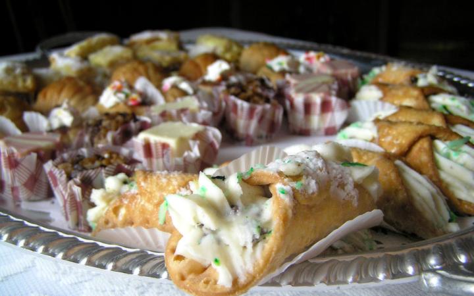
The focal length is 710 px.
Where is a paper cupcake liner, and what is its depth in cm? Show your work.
Position in the image: (83, 182)
Endpoints: (59, 204), (125, 148)
Size in pixels = √((125 - 59)² + (204 - 148)²) = 87 px
Real size ≈ 5.2 cm
Depth = focal length × real size / size in pixels = 710 × 5.2 / 87 = 42.4 cm
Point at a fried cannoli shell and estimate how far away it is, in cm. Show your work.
Position in the image: (144, 202)
Endpoints: (93, 233), (195, 174)
Size in pixels = √((195 - 93)² + (233 - 174)²) = 118 px
Real size ≈ 6.3 cm
Depth = focal length × real size / size in pixels = 710 × 6.3 / 118 = 37.9 cm
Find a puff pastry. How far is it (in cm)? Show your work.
Position in the image: (64, 94)
Endpoints: (36, 99), (93, 92)
Size in pixels = √((93 - 36)² + (99 - 92)²) = 57 px
Real size ≈ 4.7 cm
Depth = focal length × real size / size in pixels = 710 × 4.7 / 57 = 58.5 cm
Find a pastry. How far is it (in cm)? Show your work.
Position in the image: (407, 197)
Endpoints: (360, 148), (444, 233)
Size in pixels = √((444 - 360)² + (233 - 148)²) = 120 px
Real size ≈ 6.4 cm
Depth = focal length × real size / size in pixels = 710 × 6.4 / 120 = 37.9 cm
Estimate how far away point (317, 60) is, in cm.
63.8
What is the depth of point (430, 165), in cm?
40.2
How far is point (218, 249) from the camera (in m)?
0.298
